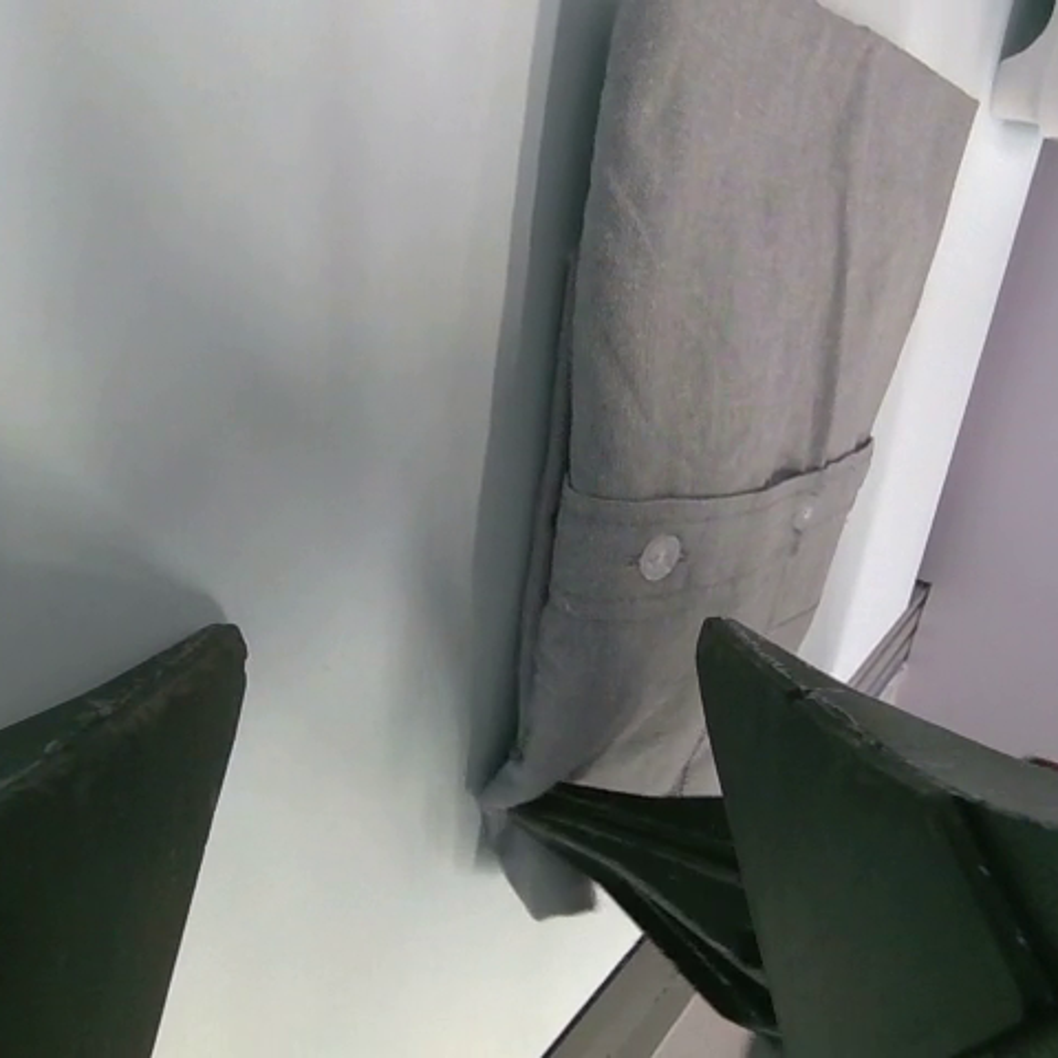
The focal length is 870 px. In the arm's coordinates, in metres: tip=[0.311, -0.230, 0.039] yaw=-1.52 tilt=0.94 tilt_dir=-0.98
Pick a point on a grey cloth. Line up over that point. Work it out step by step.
Grey cloth: pixel (776, 164)
Spot straight below the gripper: (338, 567)
Gap right in the image ≈ 0.136 m
Gap up in the image ≈ 0.065 m
Image right, in the arm's axes = (cos(yaw), sin(yaw)) = (cos(-1.52), sin(-1.52)) = (0.051, -0.999)
Image up, in the arm's axes = (-sin(yaw), cos(yaw)) = (0.999, 0.051)
Move = gap right * image right + gap up * image up = 0.136 * (0.051, -0.999) + 0.065 * (0.999, 0.051) = (0.072, -0.133) m
Goal = tip + move = (0.311, -0.230) + (0.072, -0.133) = (0.383, -0.363) m
Length of the move = sqrt(0.072^2 + (-0.133)^2) = 0.151 m
Already lined up (within 0.02 m)? 0.151 >= 0.02, so no
